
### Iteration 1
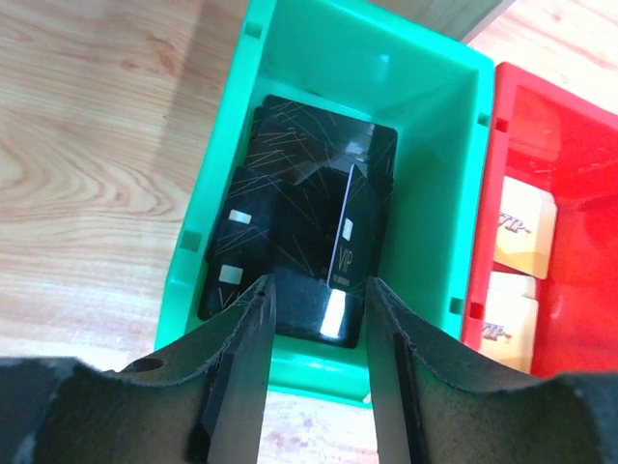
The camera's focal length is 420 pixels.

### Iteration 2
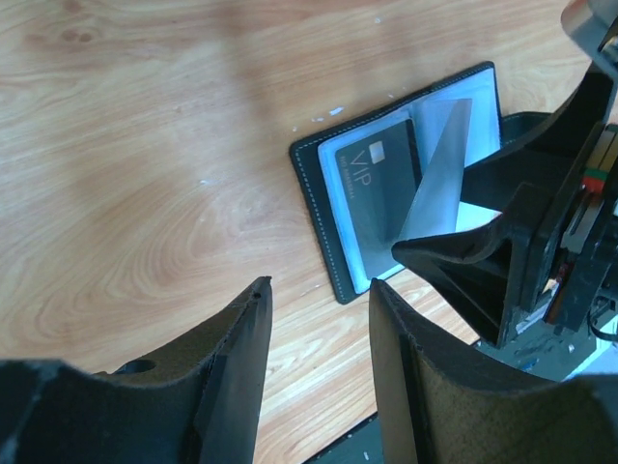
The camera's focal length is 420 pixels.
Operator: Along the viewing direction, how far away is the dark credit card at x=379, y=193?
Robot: ~24.3 cm
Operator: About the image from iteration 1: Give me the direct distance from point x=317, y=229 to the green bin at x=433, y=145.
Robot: ~7.8 cm
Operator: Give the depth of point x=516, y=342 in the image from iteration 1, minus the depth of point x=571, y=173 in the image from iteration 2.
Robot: 12.0 cm
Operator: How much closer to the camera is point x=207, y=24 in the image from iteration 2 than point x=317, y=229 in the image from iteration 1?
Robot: 4.7 cm
